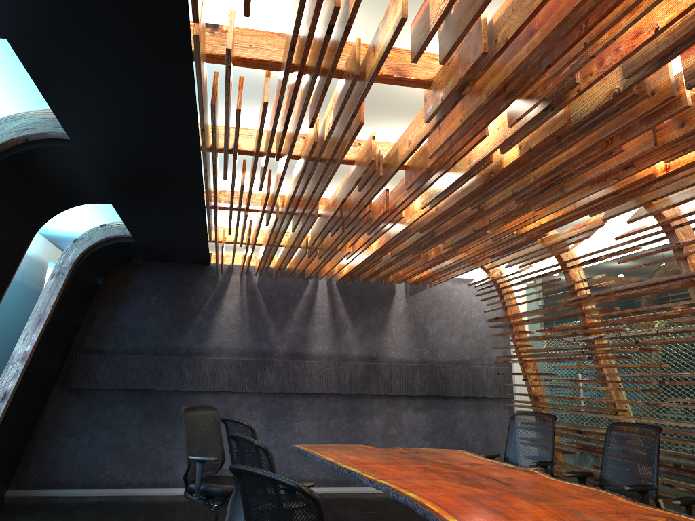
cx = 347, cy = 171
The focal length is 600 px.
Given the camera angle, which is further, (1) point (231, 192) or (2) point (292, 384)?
(2) point (292, 384)

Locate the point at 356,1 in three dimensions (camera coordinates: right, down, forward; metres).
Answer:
(0.04, -0.66, 2.30)

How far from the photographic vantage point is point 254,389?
8.45 metres

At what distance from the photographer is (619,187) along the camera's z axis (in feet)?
14.6

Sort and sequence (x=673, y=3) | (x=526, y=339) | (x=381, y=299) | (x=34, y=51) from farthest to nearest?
(x=381, y=299) → (x=526, y=339) → (x=34, y=51) → (x=673, y=3)

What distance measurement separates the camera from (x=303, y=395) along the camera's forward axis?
28.2 feet

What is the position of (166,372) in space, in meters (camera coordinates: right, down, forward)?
(-2.52, 2.81, 8.30)

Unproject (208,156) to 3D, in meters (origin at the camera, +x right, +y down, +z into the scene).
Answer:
(-0.99, -0.11, 4.22)

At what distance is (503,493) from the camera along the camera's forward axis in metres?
4.02

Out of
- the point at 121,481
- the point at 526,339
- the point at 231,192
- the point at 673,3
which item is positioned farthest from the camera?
the point at 121,481

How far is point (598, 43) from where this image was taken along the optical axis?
259 centimetres

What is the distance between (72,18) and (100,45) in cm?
23

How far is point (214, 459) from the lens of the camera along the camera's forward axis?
5.38 meters

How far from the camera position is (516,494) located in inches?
157

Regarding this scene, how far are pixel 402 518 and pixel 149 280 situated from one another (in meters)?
4.63

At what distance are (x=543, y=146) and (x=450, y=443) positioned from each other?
6.59 metres

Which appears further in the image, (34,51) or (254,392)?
(254,392)

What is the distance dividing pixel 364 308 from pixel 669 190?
553cm

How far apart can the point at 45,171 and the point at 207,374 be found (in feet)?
15.6

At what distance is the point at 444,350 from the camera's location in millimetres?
9202

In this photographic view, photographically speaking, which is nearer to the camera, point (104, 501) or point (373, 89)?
point (373, 89)

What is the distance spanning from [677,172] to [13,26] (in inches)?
161

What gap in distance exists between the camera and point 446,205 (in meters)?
5.07
